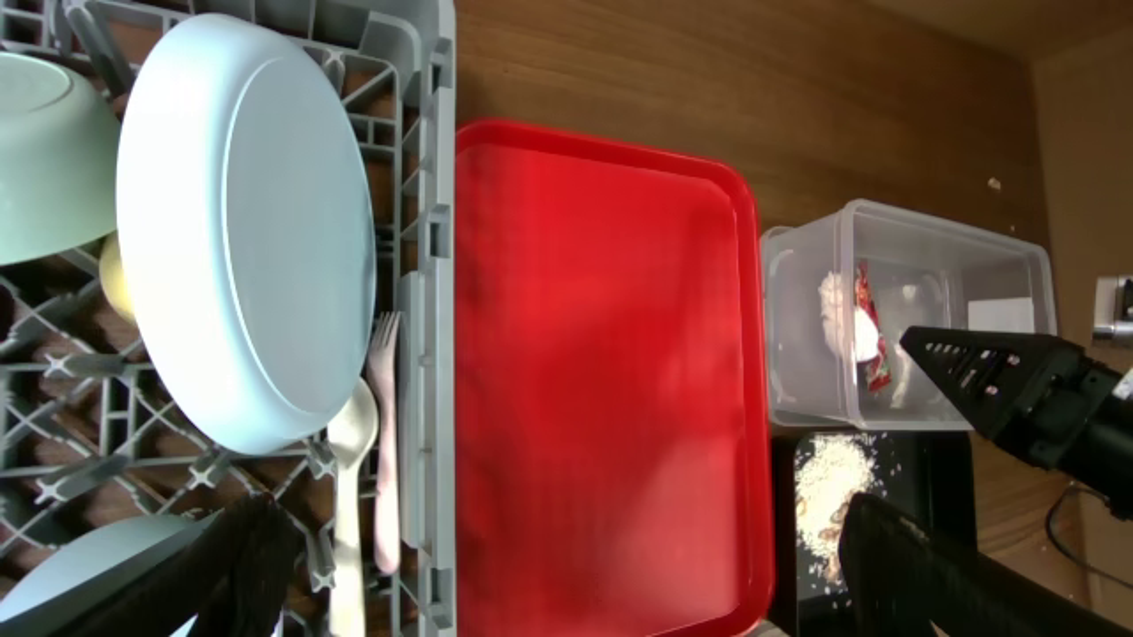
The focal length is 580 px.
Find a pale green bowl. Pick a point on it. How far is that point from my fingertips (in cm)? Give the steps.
Where the fingertips would meet: pixel (561, 523), depth ≈ 9.5 cm
Pale green bowl: pixel (43, 131), depth ≈ 21.7 cm
Ahead = object depth - fingertip depth = 21.7 - 9.5 = 12.2 cm
Right of the fingertips ≈ -19.9 cm
Down from the fingertips ≈ -10.6 cm
Total distance = sqrt(ahead^2 + right^2 + down^2) = sqrt(12.2^2 + (-19.9)^2 + (-10.6)^2) = 25.6 cm
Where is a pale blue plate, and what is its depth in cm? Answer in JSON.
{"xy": [248, 230], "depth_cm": 19.3}
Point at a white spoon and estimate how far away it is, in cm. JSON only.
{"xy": [347, 464], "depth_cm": 33.2}
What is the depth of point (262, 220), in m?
0.202
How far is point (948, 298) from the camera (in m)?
0.641
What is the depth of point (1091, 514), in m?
0.751
